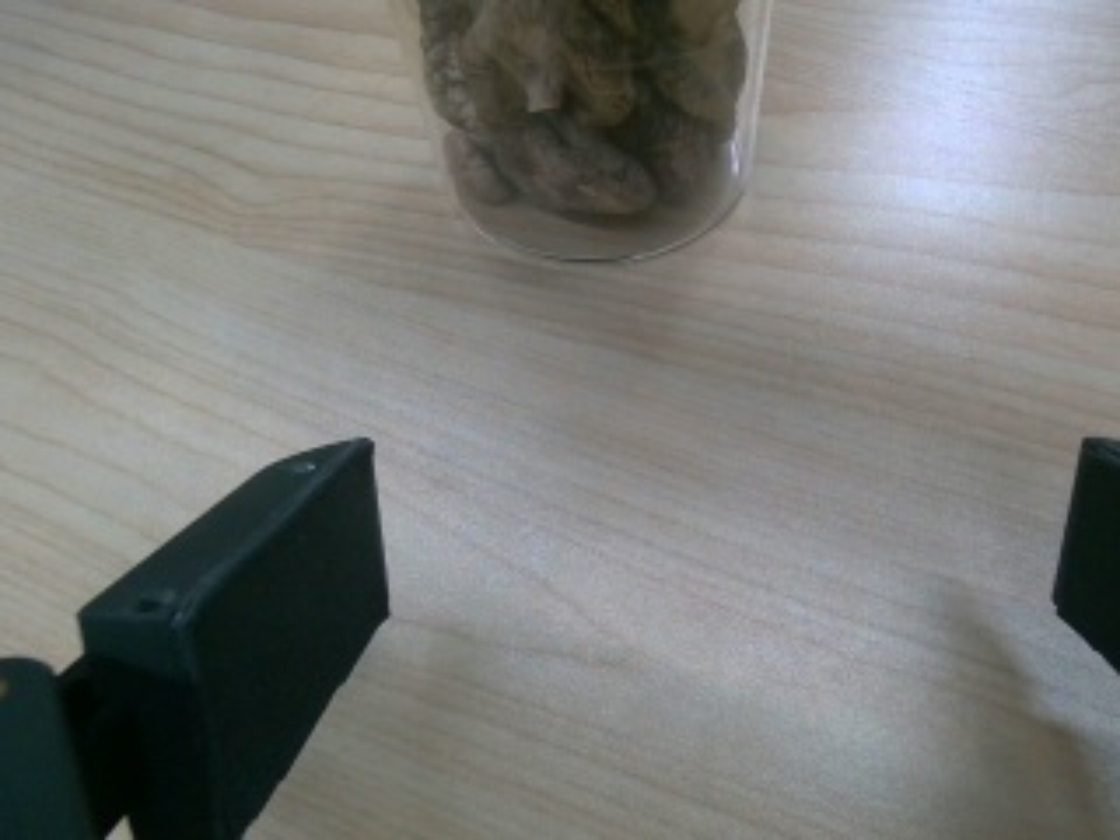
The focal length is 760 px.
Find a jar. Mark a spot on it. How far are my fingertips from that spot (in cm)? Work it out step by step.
Where the fingertips would meet: at (716, 463), depth ≈ 11.2 cm
Jar: at (593, 96), depth ≈ 11.8 cm
Ahead = object depth - fingertip depth = 11.8 - 11.2 = 0.6 cm
Right of the fingertips ≈ -1.9 cm
Down from the fingertips ≈ -5.7 cm
Total distance = sqrt(ahead^2 + right^2 + down^2) = sqrt(0.6^2 + (-1.9)^2 + (-5.7)^2) = 6.0 cm
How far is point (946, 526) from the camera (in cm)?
11.6
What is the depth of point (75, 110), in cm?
17.2
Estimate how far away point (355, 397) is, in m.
0.130
